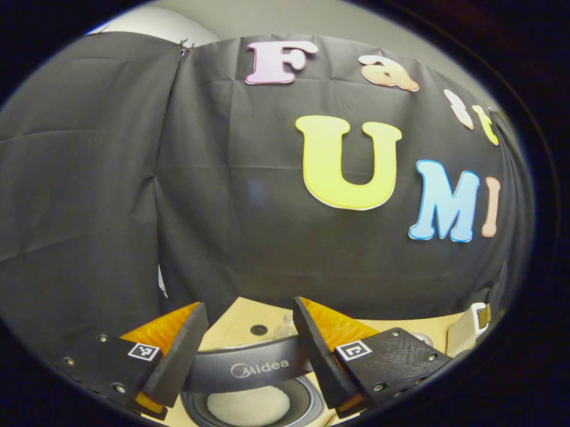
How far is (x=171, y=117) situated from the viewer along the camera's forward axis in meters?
0.567

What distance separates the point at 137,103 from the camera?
0.439m

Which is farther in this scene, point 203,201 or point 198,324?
point 203,201

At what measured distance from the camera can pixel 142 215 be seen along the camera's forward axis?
1.819 ft

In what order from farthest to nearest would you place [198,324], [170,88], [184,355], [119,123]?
[170,88]
[119,123]
[198,324]
[184,355]

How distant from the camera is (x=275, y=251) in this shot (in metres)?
0.660

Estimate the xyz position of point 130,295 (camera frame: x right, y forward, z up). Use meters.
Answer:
(-0.578, 0.486, -0.365)

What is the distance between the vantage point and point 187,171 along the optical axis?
0.599 metres

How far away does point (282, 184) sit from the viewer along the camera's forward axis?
0.618 meters

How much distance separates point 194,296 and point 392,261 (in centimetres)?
84.2

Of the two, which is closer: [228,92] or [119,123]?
[119,123]

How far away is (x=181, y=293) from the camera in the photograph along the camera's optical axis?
2.372 feet

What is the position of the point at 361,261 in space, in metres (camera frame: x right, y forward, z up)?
(0.278, 0.620, -0.187)

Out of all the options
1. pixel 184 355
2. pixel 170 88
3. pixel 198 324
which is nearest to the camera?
pixel 184 355

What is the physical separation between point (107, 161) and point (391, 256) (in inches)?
41.82

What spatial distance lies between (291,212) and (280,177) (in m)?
0.136

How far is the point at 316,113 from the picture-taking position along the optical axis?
565mm

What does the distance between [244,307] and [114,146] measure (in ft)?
2.796

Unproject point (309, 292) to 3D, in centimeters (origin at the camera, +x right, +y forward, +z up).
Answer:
(10.5, 66.7, -34.0)

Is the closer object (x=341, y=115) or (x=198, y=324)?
(x=198, y=324)

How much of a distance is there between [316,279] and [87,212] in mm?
846

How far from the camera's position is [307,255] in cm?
64.5

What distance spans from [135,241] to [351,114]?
0.930 metres
